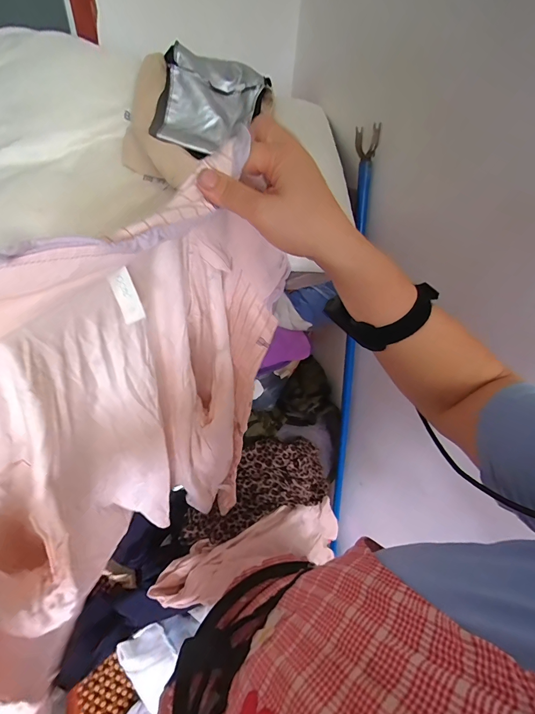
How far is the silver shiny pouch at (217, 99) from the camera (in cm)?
56.1
